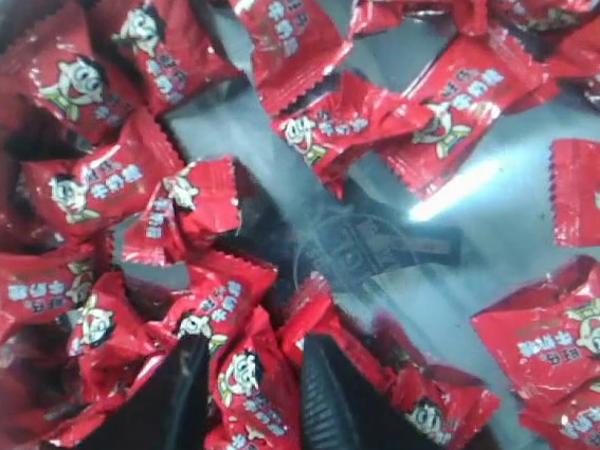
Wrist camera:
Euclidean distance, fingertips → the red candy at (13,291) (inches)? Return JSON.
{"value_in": 2.7}

